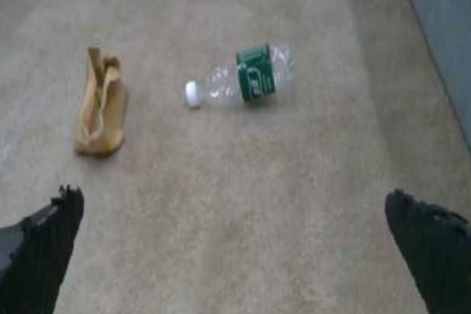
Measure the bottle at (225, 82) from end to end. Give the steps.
True size ~ 18.3 cm
Edge pixels: (186, 94), (294, 61)
Size in pixels = sqrt((294 - 186)**2 + (94 - 61)**2) = 113 px
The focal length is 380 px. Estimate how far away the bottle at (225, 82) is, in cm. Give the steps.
Distance from the camera = focal length * true size / size in pixels = 380 * 18.3 / 113 = 61.5 cm
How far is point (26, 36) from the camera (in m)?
0.886
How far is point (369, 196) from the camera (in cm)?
49.3
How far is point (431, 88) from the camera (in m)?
0.609
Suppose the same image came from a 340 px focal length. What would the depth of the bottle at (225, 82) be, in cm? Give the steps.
Distance from the camera = focal length * true size / size in pixels = 340 * 18.3 / 113 = 55.1 cm
